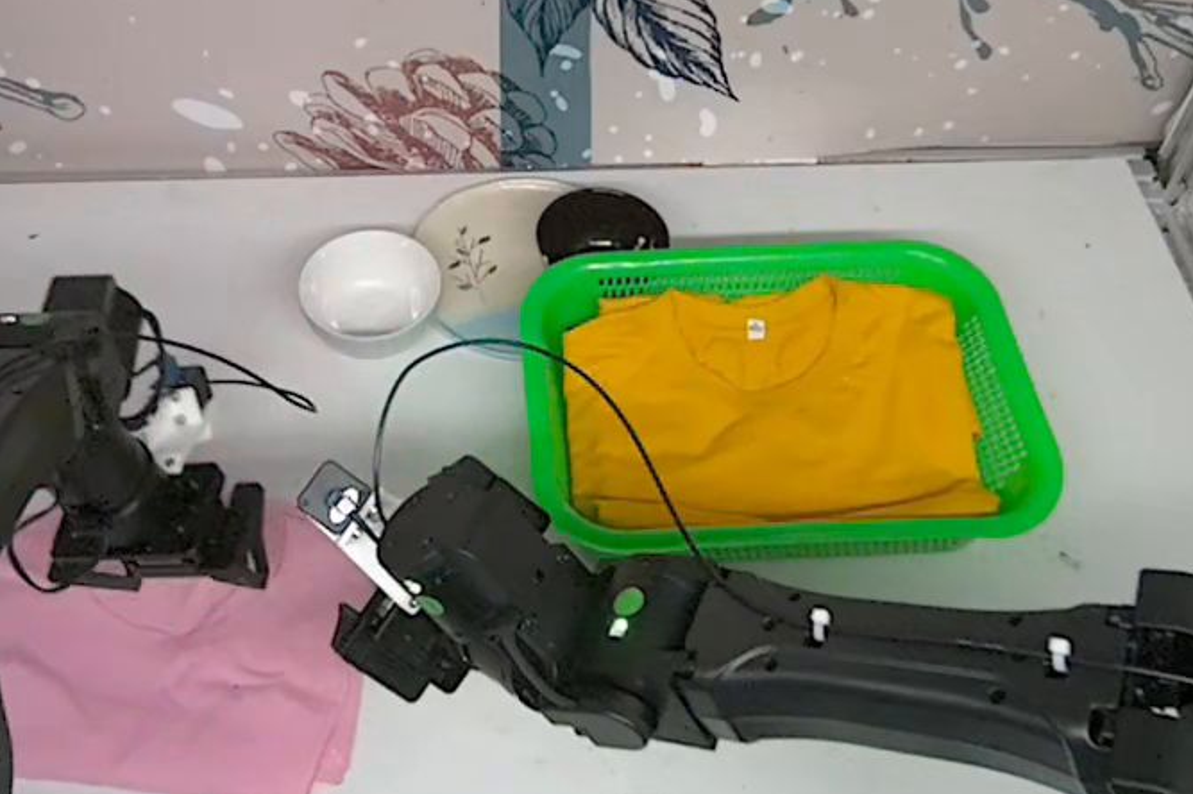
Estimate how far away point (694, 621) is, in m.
0.581
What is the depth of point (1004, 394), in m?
0.971
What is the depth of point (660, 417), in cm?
101.9
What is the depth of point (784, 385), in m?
1.034
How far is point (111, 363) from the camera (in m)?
0.710
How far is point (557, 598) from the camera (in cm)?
62.5
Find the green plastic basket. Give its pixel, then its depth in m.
(1020, 460), 0.947 m
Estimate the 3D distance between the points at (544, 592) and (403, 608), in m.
0.129
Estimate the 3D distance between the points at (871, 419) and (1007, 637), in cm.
51.0
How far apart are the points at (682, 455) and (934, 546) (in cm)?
19.2
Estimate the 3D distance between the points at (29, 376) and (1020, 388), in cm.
70.4
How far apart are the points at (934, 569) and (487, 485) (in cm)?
39.6
